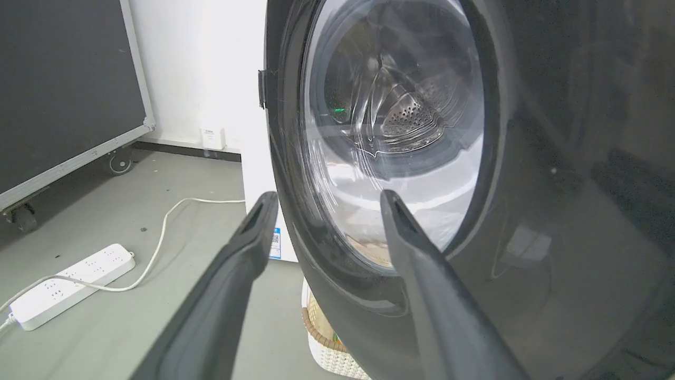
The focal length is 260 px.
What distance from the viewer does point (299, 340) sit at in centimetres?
54.2

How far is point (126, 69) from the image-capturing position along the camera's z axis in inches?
35.48

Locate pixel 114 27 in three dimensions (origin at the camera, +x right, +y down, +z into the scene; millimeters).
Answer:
(-736, -523, 822)

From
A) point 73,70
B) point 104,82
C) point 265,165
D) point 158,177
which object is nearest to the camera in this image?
point 265,165

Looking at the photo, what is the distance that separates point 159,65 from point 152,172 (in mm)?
436

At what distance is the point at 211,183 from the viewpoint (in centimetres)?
102.7

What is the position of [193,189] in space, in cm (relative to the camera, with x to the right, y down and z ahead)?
(-54.3, 2.2, 98.6)

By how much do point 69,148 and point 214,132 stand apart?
0.474 meters

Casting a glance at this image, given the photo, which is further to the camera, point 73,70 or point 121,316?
point 73,70

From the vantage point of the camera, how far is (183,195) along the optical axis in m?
0.951

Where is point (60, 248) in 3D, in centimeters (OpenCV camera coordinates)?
(-77.4, 18.5, 69.1)

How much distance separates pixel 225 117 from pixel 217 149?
0.158 m

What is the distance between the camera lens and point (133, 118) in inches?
38.51

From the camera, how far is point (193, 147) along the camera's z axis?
1189mm

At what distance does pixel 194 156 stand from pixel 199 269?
0.715 m

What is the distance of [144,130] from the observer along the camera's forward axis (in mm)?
1038

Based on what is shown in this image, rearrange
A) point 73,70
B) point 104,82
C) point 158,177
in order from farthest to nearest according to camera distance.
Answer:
point 158,177 → point 104,82 → point 73,70

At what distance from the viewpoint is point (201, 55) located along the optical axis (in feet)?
3.151

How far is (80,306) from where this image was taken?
56.2cm

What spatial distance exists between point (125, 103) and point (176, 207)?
1.461 feet

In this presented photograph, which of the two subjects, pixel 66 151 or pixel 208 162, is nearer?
pixel 66 151

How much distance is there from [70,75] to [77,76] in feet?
0.064

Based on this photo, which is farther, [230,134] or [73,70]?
[230,134]
